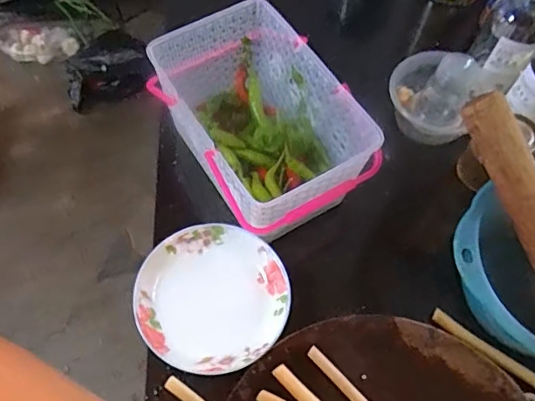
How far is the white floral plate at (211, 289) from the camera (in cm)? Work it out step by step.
Endpoints: (132, 298), (291, 298)
Physical size ≈ 18.6 cm
Size in pixels = 291 − 132 = 159 px
Focal length ≈ 500 px
Distance = focal length × physical size ÷ size in pixels = 500 × 18.6 ÷ 159 = 58.5 cm
